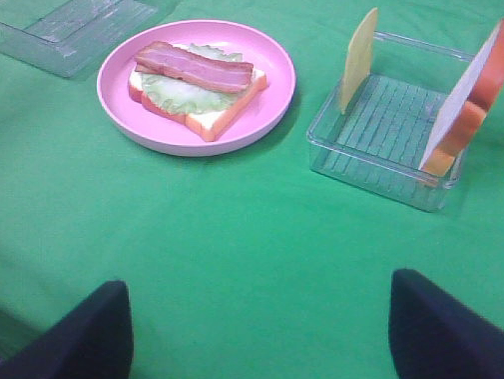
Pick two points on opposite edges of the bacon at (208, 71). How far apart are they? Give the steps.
Physical size ≈ 12.8 cm
Edges: (136, 54), (251, 81)
Size in the image = sqrt((251 - 136)^2 + (81 - 54)^2) = 118 px
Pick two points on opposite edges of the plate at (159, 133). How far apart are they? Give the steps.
Physical size ≈ 20.1 cm
Edges: (97, 88), (293, 88)
Size in the image = 293 - 97 = 196 px
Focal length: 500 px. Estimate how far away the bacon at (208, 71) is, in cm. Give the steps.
Distance from the camera = focal length * physical size / size in the image = 500 * 12.8 / 118 = 54.2 cm
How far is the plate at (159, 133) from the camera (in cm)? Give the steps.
Distance from the camera = focal length * physical size / size in the image = 500 * 20.1 / 196 = 51.3 cm
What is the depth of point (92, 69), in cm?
57.3
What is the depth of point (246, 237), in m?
0.42
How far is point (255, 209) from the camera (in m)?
0.44
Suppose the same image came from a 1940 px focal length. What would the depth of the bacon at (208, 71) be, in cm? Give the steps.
Distance from the camera = focal length * physical size / size in the image = 1940 * 12.8 / 118 = 210.4 cm
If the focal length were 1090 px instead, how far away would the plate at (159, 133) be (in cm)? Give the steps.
Distance from the camera = focal length * physical size / size in the image = 1090 * 20.1 / 196 = 111.8 cm
